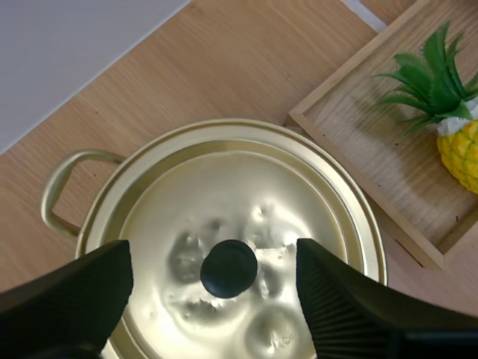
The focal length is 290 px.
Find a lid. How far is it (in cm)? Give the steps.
Pixel: (246, 187)
Endpoints: (78, 238), (380, 238)
Apparent span = 380 − 78 = 302 px
Physical span ≈ 16.7 cm
Distance = focal length × physical span ÷ apparent span = 290 × 16.7 ÷ 302 = 16.0 cm
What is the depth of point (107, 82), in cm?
25.9
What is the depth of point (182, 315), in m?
0.16
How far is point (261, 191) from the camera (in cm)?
16.9
